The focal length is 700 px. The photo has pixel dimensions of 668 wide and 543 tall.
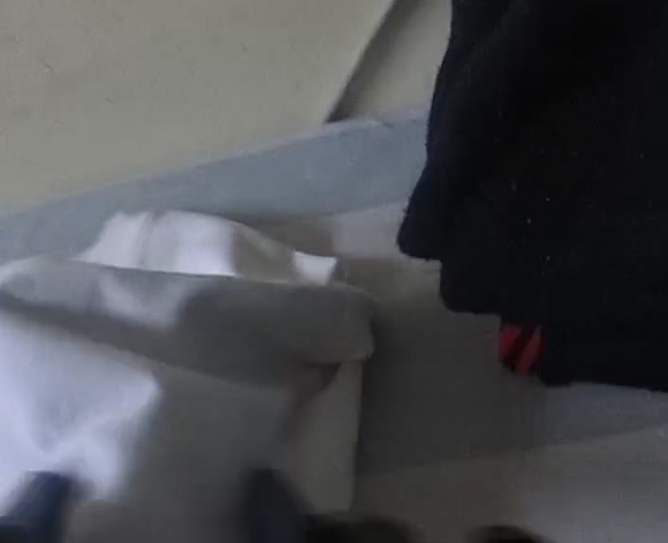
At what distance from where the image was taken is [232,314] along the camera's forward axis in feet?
0.51

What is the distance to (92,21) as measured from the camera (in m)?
0.26

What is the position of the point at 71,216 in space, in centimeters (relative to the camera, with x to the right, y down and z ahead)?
(-11.6, -2.5, 30.0)

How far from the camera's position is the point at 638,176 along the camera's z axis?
0.449ft

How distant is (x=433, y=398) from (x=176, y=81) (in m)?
0.17

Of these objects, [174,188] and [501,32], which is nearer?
[501,32]

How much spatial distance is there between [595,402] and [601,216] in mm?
55

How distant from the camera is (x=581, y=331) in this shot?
0.499 ft

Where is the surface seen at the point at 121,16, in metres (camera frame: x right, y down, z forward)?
(-0.080, -0.103, 0.261)

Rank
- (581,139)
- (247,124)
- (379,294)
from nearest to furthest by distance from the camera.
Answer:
1. (581,139)
2. (379,294)
3. (247,124)

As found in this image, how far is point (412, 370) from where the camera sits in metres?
0.19

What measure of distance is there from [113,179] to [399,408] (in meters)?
0.19

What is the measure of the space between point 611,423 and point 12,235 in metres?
0.26

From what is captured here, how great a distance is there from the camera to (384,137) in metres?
0.29

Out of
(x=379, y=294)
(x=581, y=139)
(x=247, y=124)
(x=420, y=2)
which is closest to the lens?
(x=581, y=139)

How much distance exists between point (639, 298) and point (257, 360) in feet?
0.28

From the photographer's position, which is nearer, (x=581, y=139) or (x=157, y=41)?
(x=581, y=139)

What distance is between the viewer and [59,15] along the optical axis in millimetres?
258

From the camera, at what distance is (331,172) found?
276mm

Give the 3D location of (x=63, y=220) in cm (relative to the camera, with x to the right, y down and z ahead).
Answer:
(-12.0, -2.4, 30.0)

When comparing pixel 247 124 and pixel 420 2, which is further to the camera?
pixel 247 124

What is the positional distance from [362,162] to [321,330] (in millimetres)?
121

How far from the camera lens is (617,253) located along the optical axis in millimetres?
139
